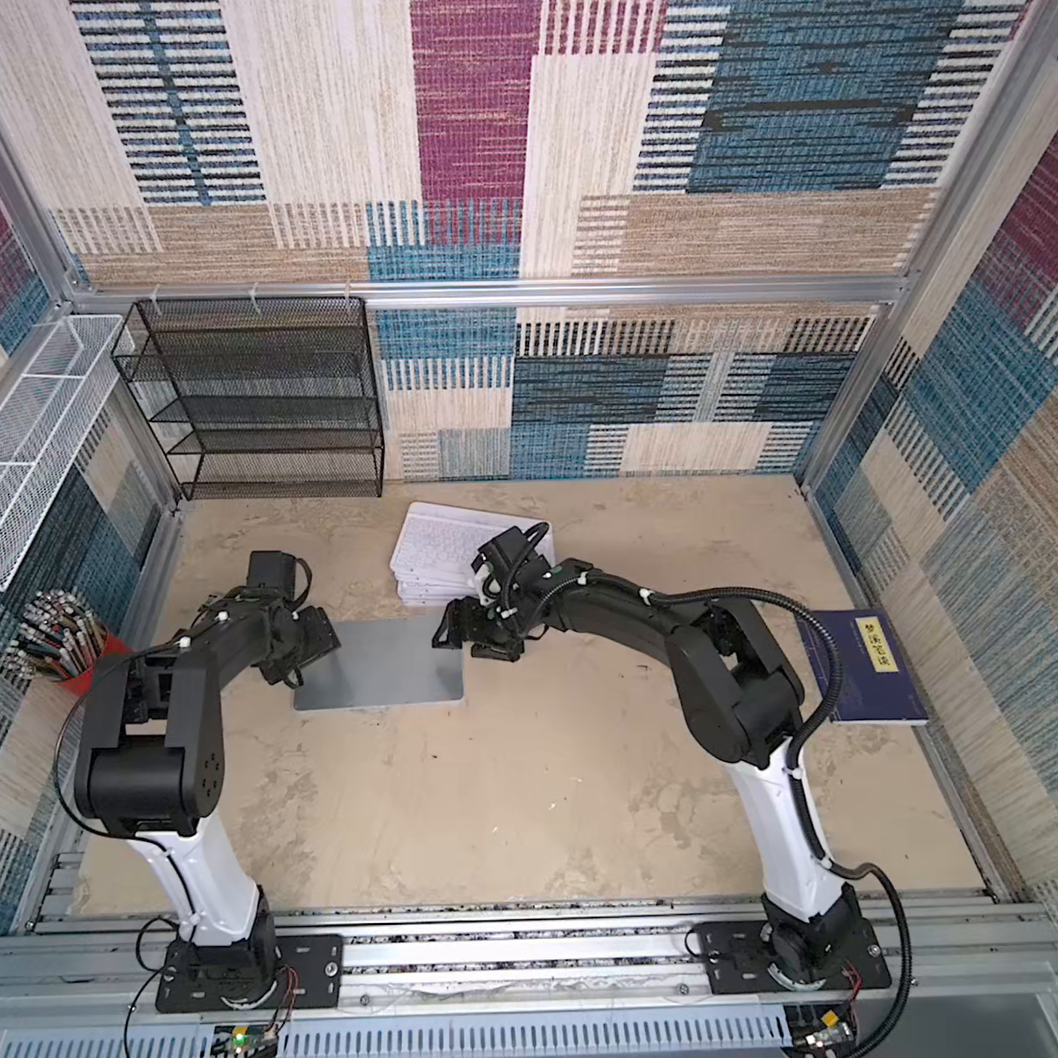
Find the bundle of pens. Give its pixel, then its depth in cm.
(60, 635), 83.4 cm
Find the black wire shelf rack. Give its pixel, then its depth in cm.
(242, 397), 112.0 cm
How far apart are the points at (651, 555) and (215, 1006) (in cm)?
86.9
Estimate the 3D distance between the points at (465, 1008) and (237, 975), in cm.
24.7
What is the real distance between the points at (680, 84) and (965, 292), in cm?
46.8
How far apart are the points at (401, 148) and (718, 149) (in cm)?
39.2
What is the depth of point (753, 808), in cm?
63.1
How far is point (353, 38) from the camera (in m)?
0.727
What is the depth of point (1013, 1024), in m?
0.719
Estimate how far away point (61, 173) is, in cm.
83.4
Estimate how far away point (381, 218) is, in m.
0.890
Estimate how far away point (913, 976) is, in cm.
73.2
